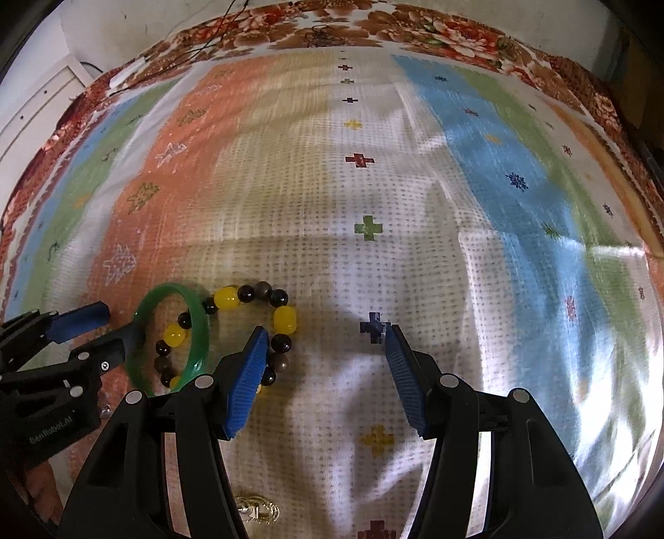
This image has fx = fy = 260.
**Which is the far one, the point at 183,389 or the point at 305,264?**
point at 305,264

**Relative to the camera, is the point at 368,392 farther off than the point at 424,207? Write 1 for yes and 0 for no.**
0

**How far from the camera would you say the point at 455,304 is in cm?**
12.1

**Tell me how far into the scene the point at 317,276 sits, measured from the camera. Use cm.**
13.4

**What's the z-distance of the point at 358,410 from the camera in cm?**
10.4

